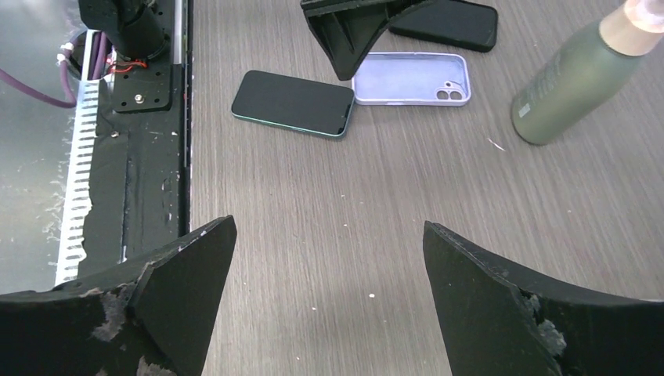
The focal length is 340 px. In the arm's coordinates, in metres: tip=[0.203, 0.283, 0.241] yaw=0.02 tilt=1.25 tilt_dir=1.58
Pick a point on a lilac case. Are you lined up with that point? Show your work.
Lilac case: at (402, 78)
Going straight down, the gripper lands at: (321, 281)
Error right in the image ≈ 0.101 m
Error up in the image ≈ 0.257 m
Image right, in the arm's axes = (cos(yaw), sin(yaw)) = (cos(0.02), sin(0.02)) = (1.000, 0.020)
Image up, in the arm's axes = (-sin(yaw), cos(yaw)) = (-0.020, 1.000)
Move = error right × image right + error up × image up = 0.101 × (1.000, 0.020) + 0.257 × (-0.020, 1.000) = (0.096, 0.259) m
Target = tip + move = (0.203, 0.283) + (0.096, 0.259) = (0.299, 0.542) m
Length of the move = √(0.096² + 0.259²) = 0.276 m
Lined up (within 0.02 m)? 0.276 ≥ 0.02, so no
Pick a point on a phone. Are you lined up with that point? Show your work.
Phone: at (279, 101)
Going straight down, the gripper lands at: (321, 281)
Error right in the image ≈ -0.056 m
Error up in the image ≈ 0.216 m
Image right, in the arm's axes = (cos(yaw), sin(yaw)) = (cos(0.02), sin(0.02)) = (1.000, 0.020)
Image up, in the arm's axes = (-sin(yaw), cos(yaw)) = (-0.020, 1.000)
Move = error right × image right + error up × image up = -0.056 × (1.000, 0.020) + 0.216 × (-0.020, 1.000) = (-0.060, 0.215) m
Target = tip + move = (0.203, 0.283) + (-0.060, 0.215) = (0.143, 0.498) m
Length of the move = √((-0.060)² + 0.215²) = 0.223 m
Lined up (within 0.02 m)? 0.223 ≥ 0.02, so no
